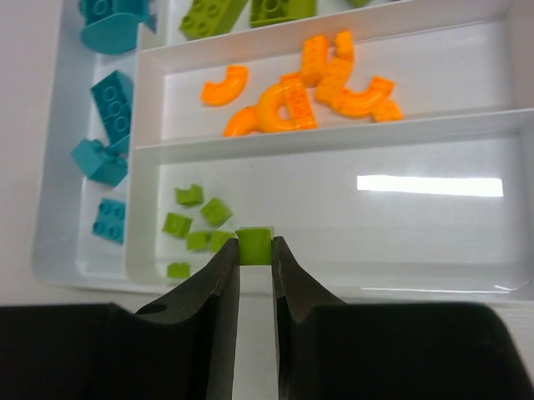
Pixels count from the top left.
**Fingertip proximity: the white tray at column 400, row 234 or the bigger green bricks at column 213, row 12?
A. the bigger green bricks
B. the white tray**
B.

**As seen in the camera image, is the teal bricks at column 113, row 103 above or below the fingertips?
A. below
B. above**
B.

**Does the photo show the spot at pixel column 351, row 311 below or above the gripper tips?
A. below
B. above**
A.

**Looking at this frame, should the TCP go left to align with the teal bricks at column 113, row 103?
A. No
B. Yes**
B.

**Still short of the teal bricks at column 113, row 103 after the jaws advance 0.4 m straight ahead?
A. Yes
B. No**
B.

